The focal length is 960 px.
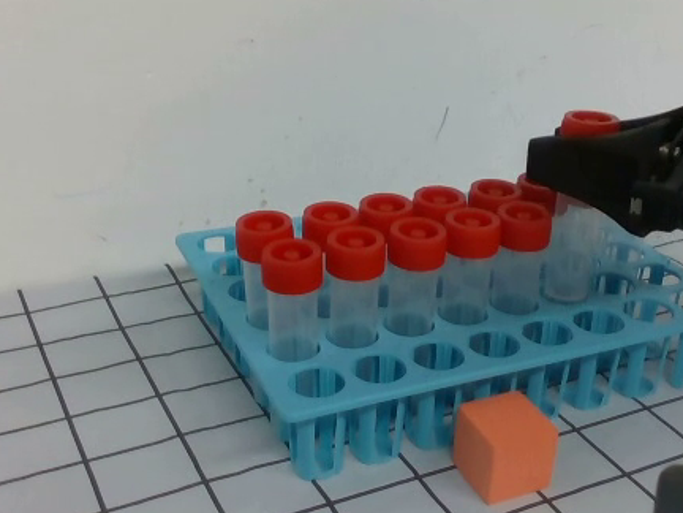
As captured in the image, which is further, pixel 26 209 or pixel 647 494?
pixel 26 209

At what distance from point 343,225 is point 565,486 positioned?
16.4cm

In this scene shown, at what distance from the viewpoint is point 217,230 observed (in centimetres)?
55.0

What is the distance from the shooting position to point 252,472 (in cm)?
45.0

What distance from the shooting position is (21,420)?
1.569ft

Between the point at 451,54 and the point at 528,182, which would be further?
the point at 451,54

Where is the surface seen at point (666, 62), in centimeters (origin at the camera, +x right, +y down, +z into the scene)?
(26.0, -15.5, 77.5)

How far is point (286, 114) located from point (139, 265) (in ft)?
0.451

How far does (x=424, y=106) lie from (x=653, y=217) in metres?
0.285

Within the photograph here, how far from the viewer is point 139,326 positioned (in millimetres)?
566

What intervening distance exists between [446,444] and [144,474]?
146mm

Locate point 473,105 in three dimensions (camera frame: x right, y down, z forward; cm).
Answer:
(9.6, -11.0, 70.4)

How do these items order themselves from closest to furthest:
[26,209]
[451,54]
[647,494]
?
[647,494]
[26,209]
[451,54]

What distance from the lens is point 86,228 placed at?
0.605 meters

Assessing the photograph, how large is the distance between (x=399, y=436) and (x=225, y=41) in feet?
0.898

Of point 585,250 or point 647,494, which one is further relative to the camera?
point 585,250

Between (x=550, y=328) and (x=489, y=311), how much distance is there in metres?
0.033

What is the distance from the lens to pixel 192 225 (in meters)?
0.638

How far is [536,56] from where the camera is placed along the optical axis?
711 millimetres

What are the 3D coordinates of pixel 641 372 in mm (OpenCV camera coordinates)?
(162, 63, 517)

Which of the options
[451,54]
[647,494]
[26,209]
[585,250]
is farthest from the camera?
[451,54]

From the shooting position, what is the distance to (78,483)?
43.7cm

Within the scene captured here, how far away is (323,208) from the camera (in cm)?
49.3
